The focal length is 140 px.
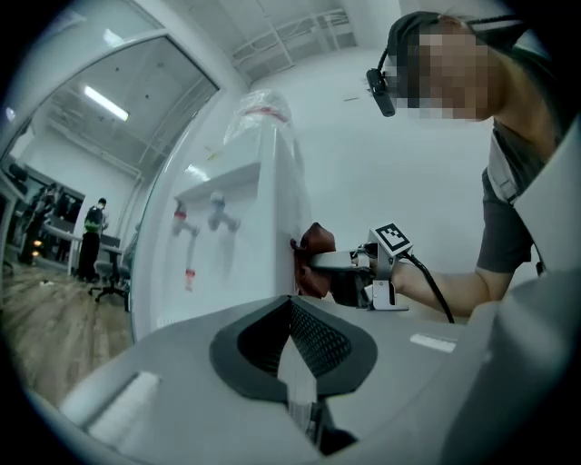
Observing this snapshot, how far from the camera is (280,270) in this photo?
6.17 inches

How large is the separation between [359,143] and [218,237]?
1.908 ft

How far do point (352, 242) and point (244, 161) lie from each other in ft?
1.12

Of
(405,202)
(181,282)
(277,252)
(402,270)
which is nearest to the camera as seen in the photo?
(277,252)

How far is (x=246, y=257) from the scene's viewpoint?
20.0 centimetres

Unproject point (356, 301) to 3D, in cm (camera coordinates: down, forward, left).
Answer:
(12.3, 20.8, -11.3)

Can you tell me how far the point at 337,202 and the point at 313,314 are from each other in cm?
40.7

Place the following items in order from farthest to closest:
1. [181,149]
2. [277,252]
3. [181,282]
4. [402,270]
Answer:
[181,149] > [181,282] > [402,270] > [277,252]

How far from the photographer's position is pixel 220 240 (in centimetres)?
22.7

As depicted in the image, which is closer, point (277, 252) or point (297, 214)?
point (277, 252)

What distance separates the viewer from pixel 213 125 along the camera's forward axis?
815 mm

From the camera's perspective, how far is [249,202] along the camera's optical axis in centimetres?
22.8

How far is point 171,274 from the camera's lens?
24.0 centimetres

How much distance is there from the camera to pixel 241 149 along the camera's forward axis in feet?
0.74

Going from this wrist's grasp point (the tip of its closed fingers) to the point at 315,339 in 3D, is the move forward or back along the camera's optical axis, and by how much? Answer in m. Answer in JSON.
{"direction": "back", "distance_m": 0.038}

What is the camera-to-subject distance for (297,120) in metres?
0.64

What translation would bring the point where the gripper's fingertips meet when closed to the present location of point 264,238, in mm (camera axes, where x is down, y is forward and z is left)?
(-45, 48, 38)

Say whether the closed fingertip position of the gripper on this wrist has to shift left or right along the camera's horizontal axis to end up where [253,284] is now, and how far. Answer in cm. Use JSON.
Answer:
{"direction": "left", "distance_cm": 4.9}

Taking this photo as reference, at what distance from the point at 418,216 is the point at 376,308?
32.4 cm

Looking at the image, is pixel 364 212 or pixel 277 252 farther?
pixel 364 212

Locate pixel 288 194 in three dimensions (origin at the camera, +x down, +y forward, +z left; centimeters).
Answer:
(-6.1, 22.9, 0.4)

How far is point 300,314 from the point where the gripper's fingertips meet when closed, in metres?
0.02

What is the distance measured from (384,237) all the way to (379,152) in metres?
0.40

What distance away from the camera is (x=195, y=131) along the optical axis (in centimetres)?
72.3

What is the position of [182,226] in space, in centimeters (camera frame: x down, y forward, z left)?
(-0.8, 22.4, 20.6)

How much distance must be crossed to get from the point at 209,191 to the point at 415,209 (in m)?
0.55

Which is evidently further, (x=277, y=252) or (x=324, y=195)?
(x=324, y=195)
